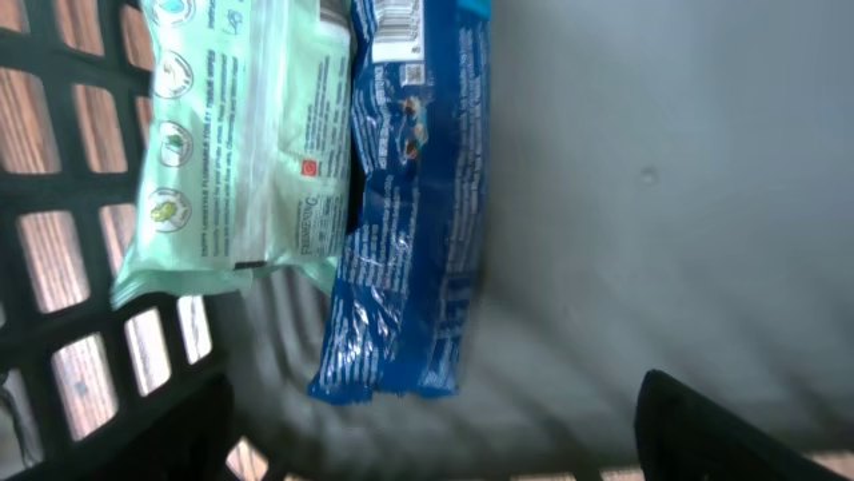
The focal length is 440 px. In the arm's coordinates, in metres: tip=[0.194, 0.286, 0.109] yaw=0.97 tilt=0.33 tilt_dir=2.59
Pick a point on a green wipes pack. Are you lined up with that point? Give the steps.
Green wipes pack: pixel (234, 148)
Going straight down, the gripper lands at: (430, 313)
Gap right in the image ≈ -0.060 m
Gap up in the image ≈ 0.056 m
Image right, in the arm's axes = (cos(yaw), sin(yaw)) = (cos(0.97), sin(0.97)) = (0.565, 0.825)
Image up, in the arm's axes = (-sin(yaw), cos(yaw)) = (-0.825, 0.565)
Move = gap right × image right + gap up × image up = -0.060 × (0.565, 0.825) + 0.056 × (-0.825, 0.565) = (-0.080, -0.018) m
Target = tip + move = (0.194, 0.286) + (-0.080, -0.018) = (0.114, 0.268) m
Distance to move = √((-0.080)² + (-0.018)²) = 0.082 m
Lined up (within 0.02 m)? 0.082 ≥ 0.02, so no
